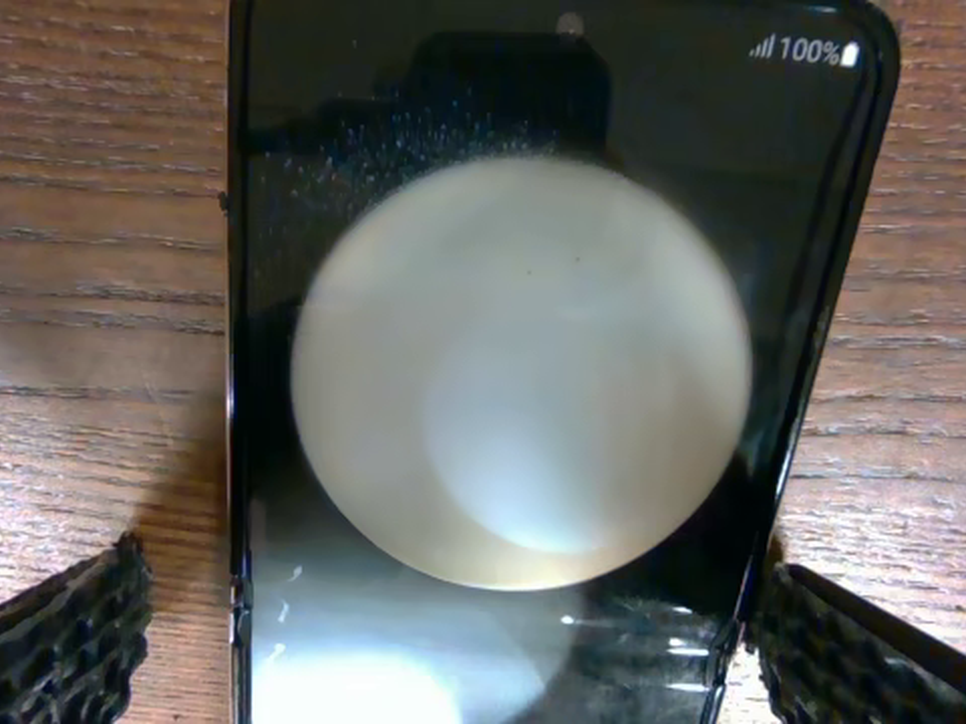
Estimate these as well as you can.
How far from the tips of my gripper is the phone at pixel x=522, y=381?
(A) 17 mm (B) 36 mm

(B) 36 mm

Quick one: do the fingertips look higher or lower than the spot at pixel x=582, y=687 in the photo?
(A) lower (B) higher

(B) higher

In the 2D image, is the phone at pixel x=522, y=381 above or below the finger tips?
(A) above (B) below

(A) above

